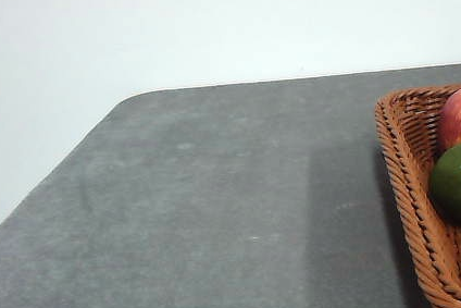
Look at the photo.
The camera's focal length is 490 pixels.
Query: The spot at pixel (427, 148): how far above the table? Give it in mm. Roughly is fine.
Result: 21 mm
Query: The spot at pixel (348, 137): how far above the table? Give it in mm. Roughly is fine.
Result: 0 mm
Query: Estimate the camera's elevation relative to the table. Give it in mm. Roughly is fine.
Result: 206 mm
